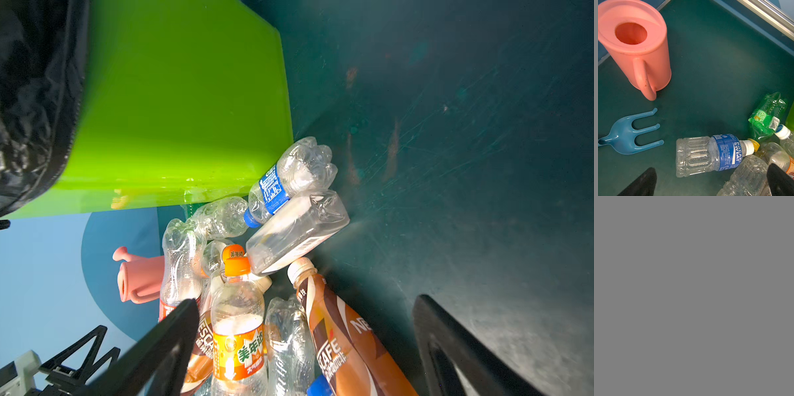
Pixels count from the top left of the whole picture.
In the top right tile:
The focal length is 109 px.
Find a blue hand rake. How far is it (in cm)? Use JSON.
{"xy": [628, 134], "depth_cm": 21.5}
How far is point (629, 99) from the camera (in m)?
0.238
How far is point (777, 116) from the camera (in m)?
0.273
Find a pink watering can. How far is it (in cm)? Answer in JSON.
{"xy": [635, 49], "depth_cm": 14.8}
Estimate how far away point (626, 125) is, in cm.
21.8
